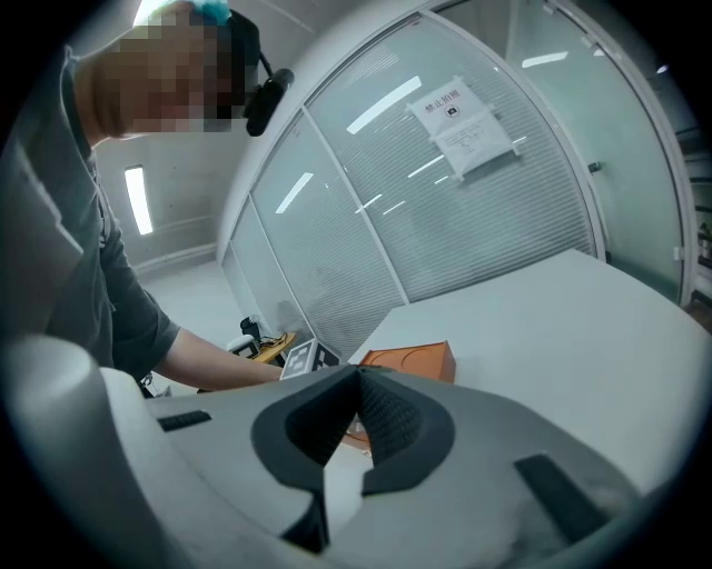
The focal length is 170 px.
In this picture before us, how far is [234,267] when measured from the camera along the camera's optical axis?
2448 millimetres

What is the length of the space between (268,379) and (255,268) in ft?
6.867

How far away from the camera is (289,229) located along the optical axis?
134.6 centimetres

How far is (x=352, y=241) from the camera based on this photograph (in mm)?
1048

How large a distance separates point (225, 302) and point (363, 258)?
3.281 meters

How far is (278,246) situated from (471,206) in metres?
1.543

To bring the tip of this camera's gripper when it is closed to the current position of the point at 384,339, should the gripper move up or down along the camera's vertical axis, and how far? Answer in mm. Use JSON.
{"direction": "down", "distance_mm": 196}

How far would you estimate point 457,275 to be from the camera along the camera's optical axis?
2.560 feet

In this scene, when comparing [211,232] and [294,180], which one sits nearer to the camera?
[294,180]

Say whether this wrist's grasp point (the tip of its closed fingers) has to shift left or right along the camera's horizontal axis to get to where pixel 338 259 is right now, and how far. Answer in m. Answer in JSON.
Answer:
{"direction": "left", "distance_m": 0.115}

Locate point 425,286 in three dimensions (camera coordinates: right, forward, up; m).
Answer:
(0.386, 0.892, -0.023)

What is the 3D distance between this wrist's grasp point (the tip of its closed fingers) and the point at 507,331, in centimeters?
48.2

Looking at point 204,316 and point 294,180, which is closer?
point 294,180

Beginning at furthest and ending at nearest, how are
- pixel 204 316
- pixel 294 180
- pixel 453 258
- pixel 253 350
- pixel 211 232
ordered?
1. pixel 211 232
2. pixel 204 316
3. pixel 253 350
4. pixel 294 180
5. pixel 453 258

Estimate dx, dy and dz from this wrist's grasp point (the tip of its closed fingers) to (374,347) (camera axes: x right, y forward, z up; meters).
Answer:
(0.083, 0.566, -0.221)

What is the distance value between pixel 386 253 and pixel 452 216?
0.403 metres

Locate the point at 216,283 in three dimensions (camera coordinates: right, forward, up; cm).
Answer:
(-285.4, 283.9, -3.8)

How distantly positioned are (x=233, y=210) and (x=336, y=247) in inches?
72.82

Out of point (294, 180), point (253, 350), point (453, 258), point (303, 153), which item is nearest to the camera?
point (453, 258)

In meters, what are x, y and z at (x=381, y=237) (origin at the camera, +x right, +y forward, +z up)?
(0.143, 0.941, 0.259)

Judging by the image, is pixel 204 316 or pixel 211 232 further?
pixel 211 232

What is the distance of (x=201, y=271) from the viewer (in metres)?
2.717

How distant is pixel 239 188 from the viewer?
1630mm

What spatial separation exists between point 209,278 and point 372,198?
3.645m

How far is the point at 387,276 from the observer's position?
3.255 ft

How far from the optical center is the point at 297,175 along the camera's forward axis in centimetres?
111.4

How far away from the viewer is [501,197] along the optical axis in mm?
556
